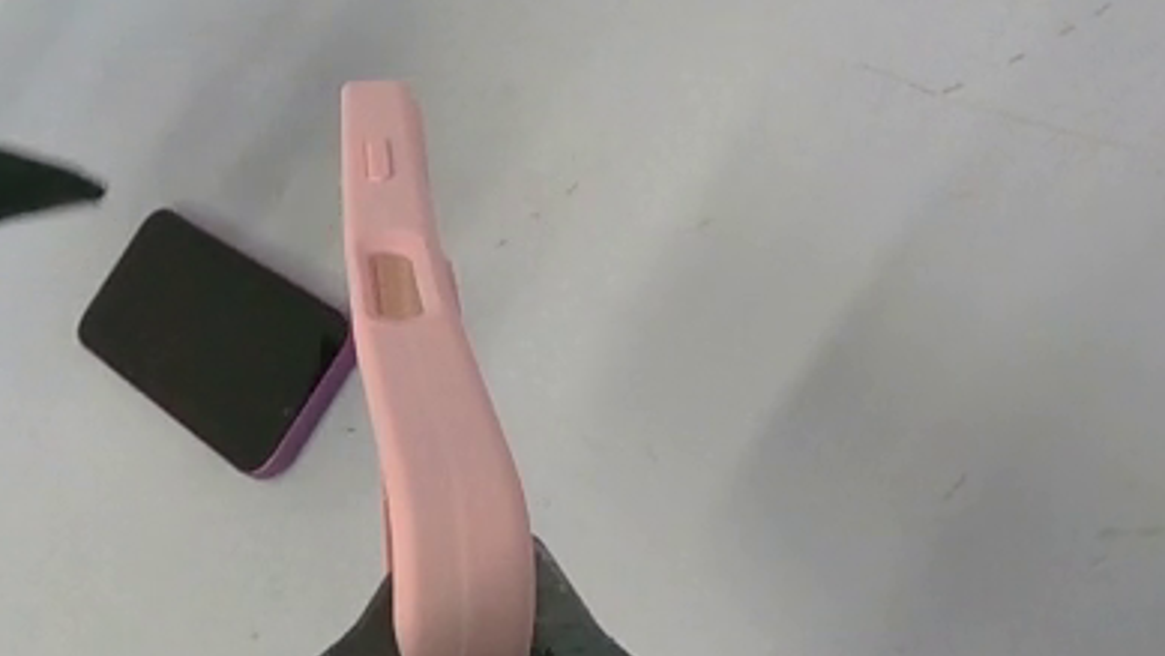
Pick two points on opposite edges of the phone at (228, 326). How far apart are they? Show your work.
Actual size ≈ 7.0 cm
Edges: (171, 414), (266, 269)
Apparent size = √((266 - 171)² + (414 - 269)²) = 173 px
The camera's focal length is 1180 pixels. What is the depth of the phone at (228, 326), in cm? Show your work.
Depth = focal length · actual size / apparent size = 1180 · 7.0 / 173 = 47.7 cm
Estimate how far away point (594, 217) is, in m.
0.41
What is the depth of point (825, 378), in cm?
34.7
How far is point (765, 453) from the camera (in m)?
0.35
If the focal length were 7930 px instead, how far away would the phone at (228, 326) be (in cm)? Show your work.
Depth = focal length · actual size / apparent size = 7930 · 7.0 / 173 = 320.9 cm
